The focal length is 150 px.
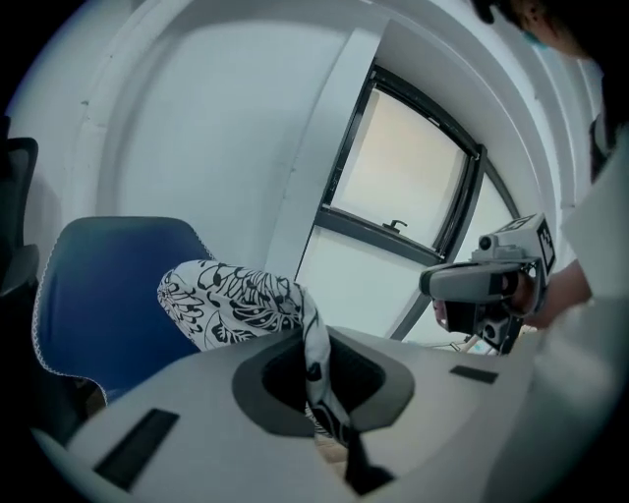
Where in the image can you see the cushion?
(232, 306)

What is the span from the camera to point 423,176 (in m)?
0.69

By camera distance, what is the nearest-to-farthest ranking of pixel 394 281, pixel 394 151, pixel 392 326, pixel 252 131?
pixel 252 131 < pixel 394 151 < pixel 394 281 < pixel 392 326

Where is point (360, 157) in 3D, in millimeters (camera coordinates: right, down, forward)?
(228, -473, 655)

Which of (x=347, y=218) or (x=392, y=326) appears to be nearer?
(x=347, y=218)

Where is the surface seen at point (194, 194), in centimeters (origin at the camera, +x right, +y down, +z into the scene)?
(-35.4, -17.0, 34.9)

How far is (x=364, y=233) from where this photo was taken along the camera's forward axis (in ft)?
2.33

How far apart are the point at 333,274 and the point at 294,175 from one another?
59.8 cm

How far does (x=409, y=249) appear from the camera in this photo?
2.465 feet

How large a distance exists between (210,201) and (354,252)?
2.241 ft

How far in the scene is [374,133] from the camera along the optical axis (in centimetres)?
61.2

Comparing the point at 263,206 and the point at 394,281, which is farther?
the point at 394,281

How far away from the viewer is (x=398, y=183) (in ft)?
2.31

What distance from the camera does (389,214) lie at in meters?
0.76

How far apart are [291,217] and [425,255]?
0.83 m

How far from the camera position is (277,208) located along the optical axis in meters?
0.38

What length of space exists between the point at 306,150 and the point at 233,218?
0.874ft

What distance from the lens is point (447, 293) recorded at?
10.7 centimetres
